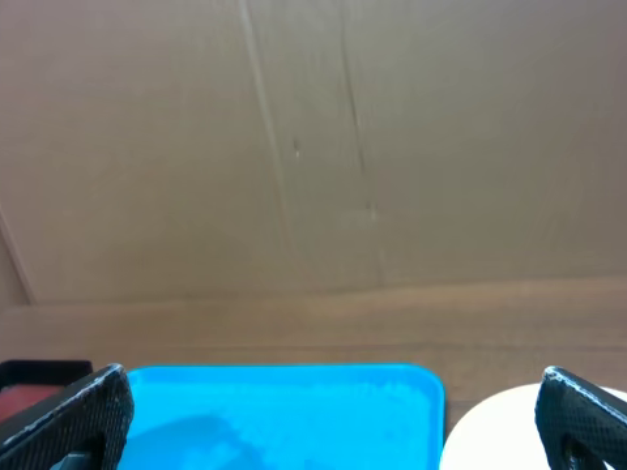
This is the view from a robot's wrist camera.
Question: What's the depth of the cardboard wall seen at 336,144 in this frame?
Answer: around 0.626 m

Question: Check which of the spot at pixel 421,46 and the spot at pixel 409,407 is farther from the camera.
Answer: the spot at pixel 421,46

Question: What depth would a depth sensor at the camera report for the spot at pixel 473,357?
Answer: around 0.449 m

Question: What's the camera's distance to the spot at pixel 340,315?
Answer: around 0.607 m

